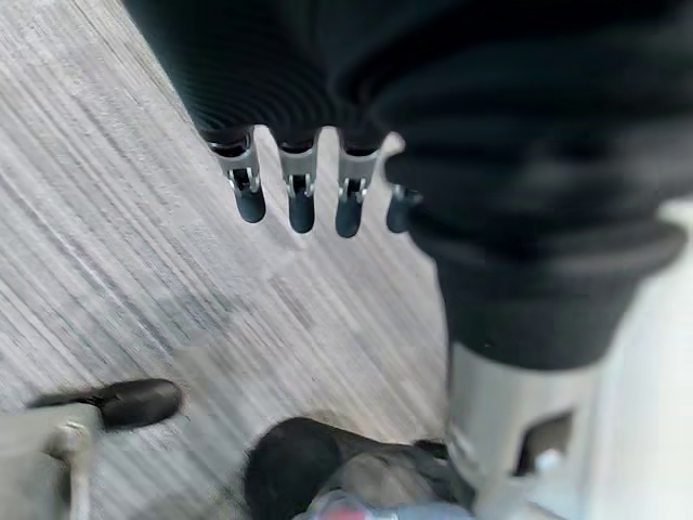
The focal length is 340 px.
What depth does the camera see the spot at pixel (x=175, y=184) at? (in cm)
49.5 cm
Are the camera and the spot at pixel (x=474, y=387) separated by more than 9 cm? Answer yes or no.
No
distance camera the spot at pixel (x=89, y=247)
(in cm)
45.0 cm
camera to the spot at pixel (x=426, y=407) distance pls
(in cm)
64.3 cm
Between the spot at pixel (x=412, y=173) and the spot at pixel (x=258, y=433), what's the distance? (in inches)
21.4 in
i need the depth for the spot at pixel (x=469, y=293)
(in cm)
6.1 cm
